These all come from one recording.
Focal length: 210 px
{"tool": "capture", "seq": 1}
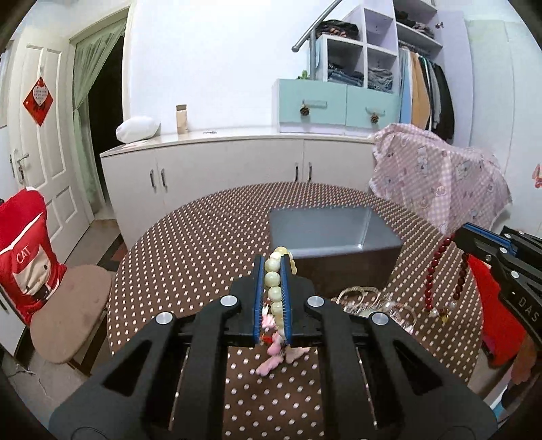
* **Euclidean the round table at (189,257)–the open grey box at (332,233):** 19cm
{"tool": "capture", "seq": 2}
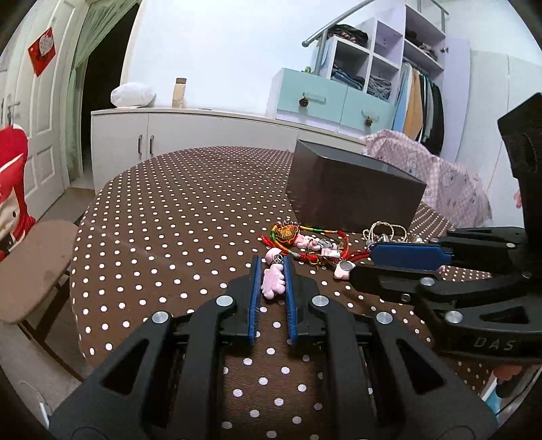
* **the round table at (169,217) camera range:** 16cm
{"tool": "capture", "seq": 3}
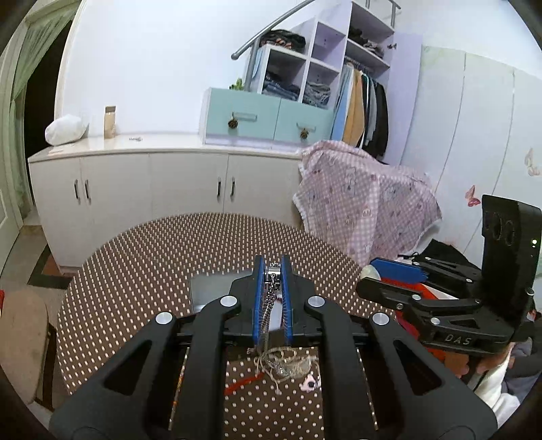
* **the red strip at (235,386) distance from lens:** 17cm
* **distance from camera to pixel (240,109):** 95cm
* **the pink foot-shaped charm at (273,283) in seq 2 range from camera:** 11cm
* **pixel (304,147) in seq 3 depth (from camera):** 119cm
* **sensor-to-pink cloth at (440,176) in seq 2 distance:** 67cm
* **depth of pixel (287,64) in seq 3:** 109cm
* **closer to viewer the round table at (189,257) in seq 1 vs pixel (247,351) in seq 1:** pixel (247,351) in seq 1
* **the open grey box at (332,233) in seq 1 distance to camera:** 21cm
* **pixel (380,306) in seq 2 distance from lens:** 11cm
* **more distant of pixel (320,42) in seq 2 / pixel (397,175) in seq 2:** pixel (320,42) in seq 2
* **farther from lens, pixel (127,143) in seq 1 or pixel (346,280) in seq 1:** pixel (127,143) in seq 1
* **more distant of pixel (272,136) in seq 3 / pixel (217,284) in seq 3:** pixel (272,136) in seq 3
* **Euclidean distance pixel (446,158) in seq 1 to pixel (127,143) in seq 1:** 172cm
